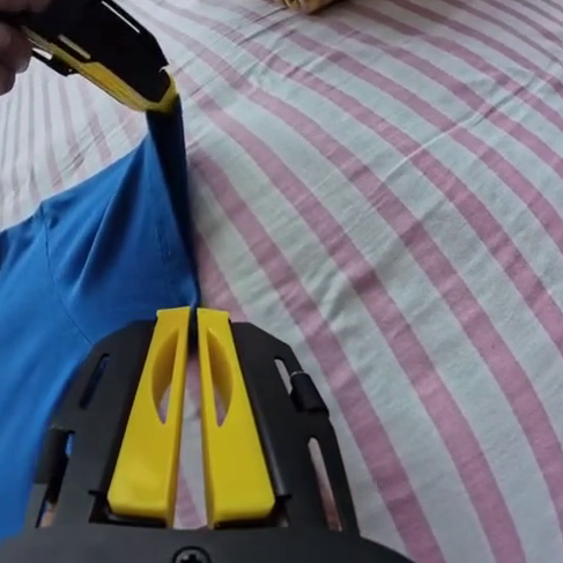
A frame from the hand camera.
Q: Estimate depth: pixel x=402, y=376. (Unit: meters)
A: 0.139 meters
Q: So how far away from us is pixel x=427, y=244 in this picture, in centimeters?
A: 15.6 centimeters
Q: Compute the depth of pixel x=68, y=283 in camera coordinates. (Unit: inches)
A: 8.1 inches
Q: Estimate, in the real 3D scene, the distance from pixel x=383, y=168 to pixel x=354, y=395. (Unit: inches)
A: 4.7 inches
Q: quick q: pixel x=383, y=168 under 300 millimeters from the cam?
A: yes
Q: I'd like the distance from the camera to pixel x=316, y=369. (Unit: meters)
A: 0.150 meters
